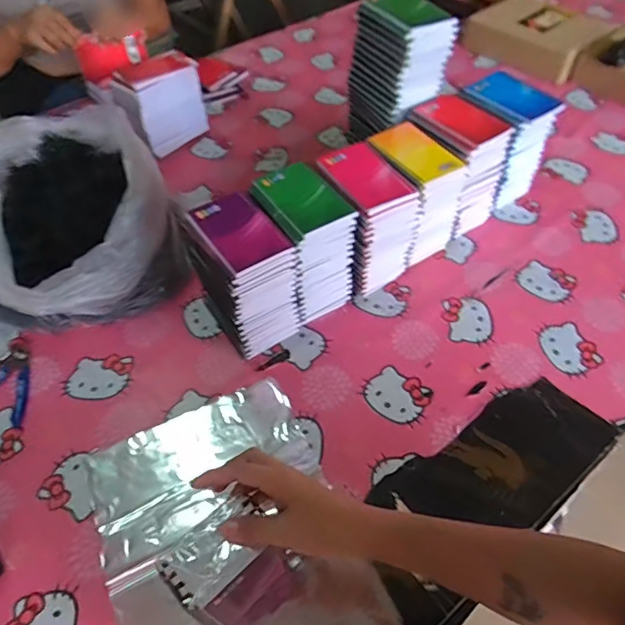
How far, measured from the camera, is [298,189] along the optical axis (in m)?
0.66

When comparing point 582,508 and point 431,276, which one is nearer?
point 431,276

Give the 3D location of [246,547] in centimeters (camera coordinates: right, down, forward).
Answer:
(-5.6, 20.0, 42.1)

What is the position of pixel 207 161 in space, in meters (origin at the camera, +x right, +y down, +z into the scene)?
(-0.214, -0.310, 1.012)

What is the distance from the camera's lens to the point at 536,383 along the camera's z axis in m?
0.66

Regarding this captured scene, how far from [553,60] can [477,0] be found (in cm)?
51.7

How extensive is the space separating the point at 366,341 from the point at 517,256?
311 mm

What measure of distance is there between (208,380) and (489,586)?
0.42 metres

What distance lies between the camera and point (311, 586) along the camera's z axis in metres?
0.51

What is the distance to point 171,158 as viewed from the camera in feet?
3.35

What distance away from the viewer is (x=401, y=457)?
0.60m

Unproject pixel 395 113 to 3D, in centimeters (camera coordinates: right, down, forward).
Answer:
(13.4, -32.0, 79.7)

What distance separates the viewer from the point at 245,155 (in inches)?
39.96

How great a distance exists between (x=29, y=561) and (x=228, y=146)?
2.637 feet

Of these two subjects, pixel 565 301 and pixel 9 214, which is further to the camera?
pixel 565 301

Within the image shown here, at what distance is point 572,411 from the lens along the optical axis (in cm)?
64.4

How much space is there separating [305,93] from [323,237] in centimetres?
73.2

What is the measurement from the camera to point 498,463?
60.3cm

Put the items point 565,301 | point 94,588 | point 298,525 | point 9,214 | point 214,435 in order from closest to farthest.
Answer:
point 298,525, point 94,588, point 214,435, point 9,214, point 565,301

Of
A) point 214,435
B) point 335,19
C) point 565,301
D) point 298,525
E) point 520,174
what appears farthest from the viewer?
point 335,19

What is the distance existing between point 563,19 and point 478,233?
715 millimetres

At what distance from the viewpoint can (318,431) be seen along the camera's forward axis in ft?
2.05
